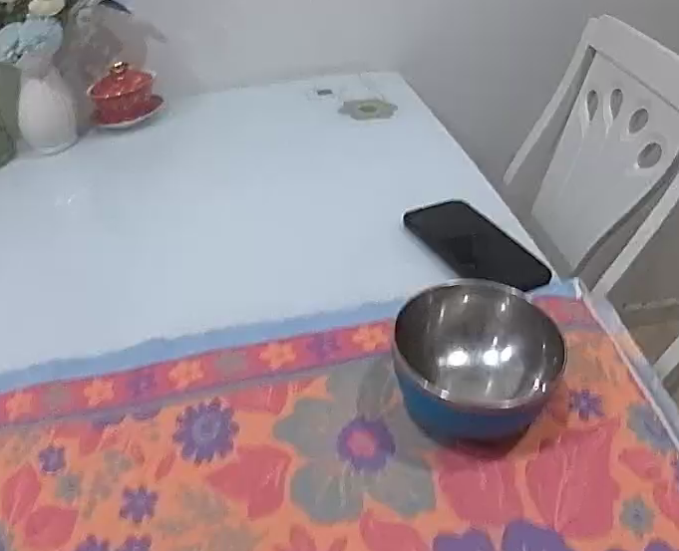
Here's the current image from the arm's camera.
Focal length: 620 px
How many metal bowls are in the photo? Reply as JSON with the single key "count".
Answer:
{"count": 1}
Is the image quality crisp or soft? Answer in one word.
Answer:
Soft
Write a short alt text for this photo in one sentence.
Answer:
A shiny metal bowl with a blue outside sits on a colourful flowered cloth, near a black phone on a white table.
how far between the black phone at (476, 245) and the floral cloth at (152, 517)
Use centimeters. Format: JSON
Answer:
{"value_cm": 38.5}
Measured from the camera, is the white table at (152, 238) farther than the floral cloth at (152, 517)? Format: JSON
Answer:
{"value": true}
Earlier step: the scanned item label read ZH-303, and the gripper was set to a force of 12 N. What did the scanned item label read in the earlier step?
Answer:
The scanned item label read ZH-303.
